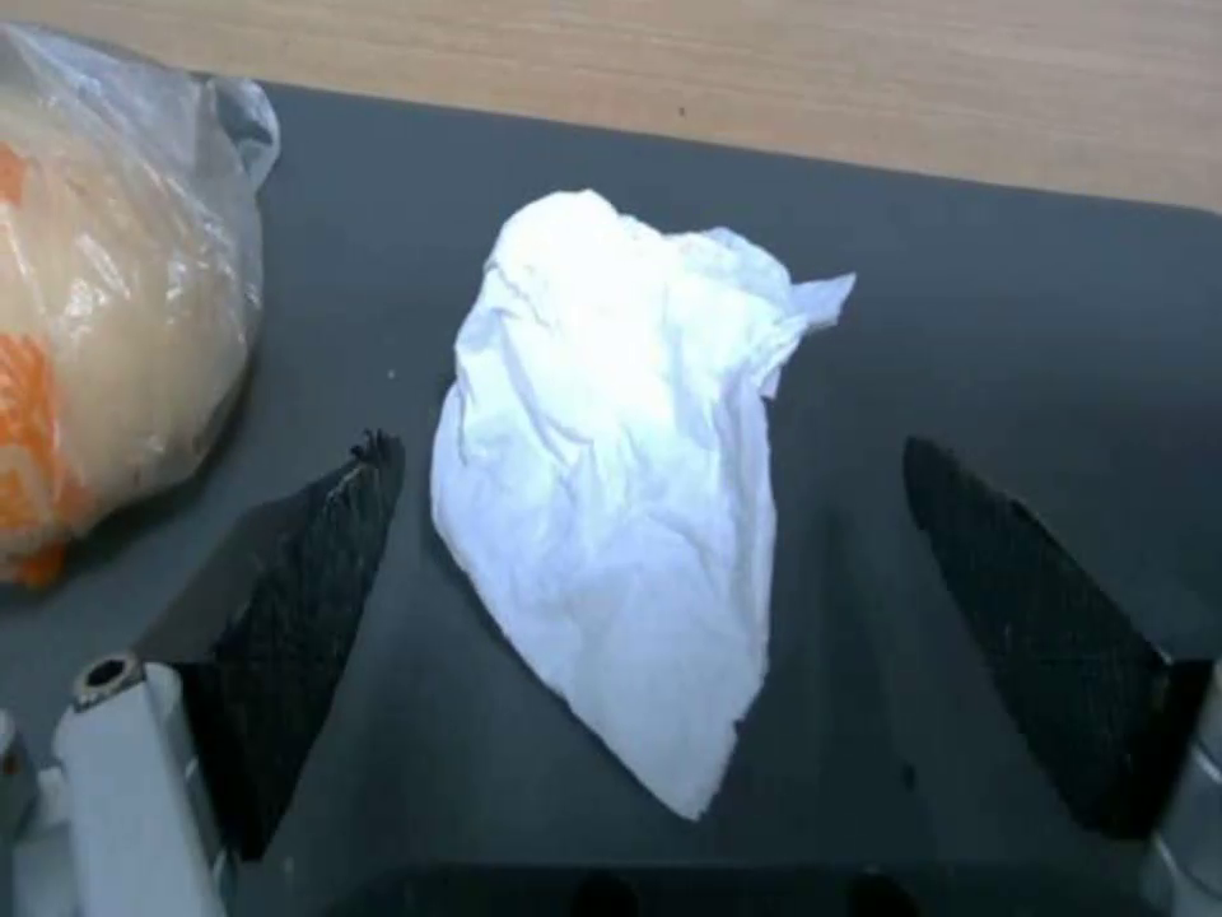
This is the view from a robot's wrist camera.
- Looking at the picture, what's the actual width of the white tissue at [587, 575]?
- My estimate is 2.7 inches.
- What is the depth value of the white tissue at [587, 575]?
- Looks like 4.5 inches.
